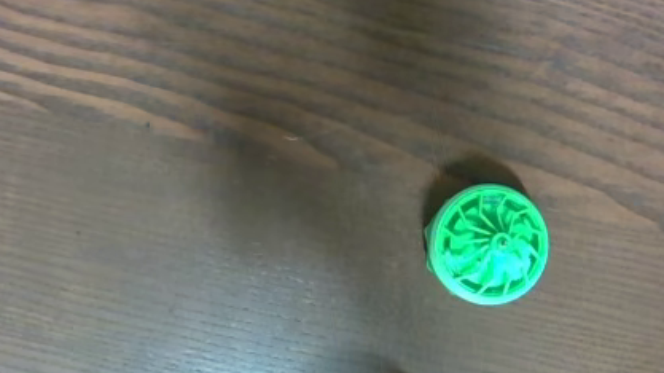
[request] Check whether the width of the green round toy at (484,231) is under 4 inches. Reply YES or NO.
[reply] YES.
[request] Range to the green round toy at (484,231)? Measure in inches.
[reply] 8.7 inches.
